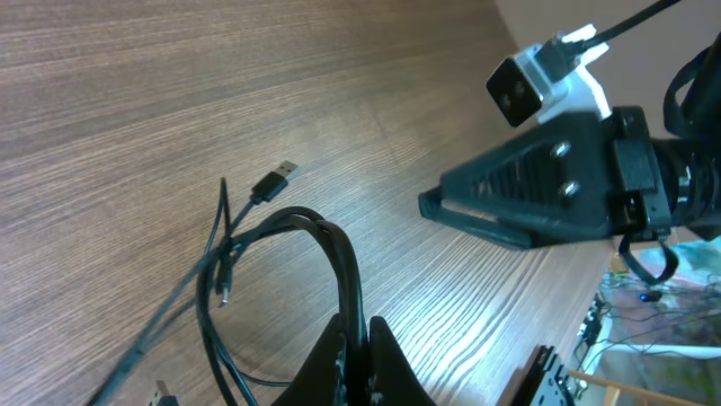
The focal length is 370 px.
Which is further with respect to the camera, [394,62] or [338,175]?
[394,62]

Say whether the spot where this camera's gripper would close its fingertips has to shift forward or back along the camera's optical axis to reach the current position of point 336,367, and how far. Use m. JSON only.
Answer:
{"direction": "back", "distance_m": 0.029}

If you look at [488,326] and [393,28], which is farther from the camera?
[393,28]

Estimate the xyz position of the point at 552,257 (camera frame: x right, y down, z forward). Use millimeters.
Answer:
(333, 94, 633)

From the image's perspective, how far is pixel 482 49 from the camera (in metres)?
0.66

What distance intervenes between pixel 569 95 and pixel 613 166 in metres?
0.07

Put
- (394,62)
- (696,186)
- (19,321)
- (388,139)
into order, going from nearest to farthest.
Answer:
1. (696,186)
2. (19,321)
3. (388,139)
4. (394,62)

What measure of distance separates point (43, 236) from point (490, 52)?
2.290 ft

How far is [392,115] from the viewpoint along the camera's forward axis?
1.594ft

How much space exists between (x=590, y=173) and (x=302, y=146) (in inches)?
11.09

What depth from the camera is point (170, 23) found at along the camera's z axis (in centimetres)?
34.5

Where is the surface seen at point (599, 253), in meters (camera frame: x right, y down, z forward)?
(0.489, 0.101, 0.743)

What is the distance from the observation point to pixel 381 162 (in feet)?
1.49

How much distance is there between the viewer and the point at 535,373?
1.680ft

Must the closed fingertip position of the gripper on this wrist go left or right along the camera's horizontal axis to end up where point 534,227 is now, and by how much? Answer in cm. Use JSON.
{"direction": "right", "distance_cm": 9.1}

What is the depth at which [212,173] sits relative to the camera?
33.3 cm

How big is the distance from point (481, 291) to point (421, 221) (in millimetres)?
137

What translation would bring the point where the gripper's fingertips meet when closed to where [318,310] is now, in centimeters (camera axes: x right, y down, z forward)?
(-4.1, 7.1, 26.5)

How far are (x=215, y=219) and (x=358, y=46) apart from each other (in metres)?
0.30

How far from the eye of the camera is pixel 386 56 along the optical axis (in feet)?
1.67

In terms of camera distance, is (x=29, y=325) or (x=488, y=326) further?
(x=488, y=326)

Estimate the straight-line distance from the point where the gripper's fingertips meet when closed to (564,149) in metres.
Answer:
0.16

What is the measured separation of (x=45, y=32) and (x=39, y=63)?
2.8 cm

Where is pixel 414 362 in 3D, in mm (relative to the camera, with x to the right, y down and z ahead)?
(59, 179, 411)

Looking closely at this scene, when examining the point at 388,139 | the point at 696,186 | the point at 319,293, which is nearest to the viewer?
the point at 696,186

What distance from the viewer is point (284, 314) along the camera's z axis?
0.34 m

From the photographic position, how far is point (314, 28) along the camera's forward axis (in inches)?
17.56
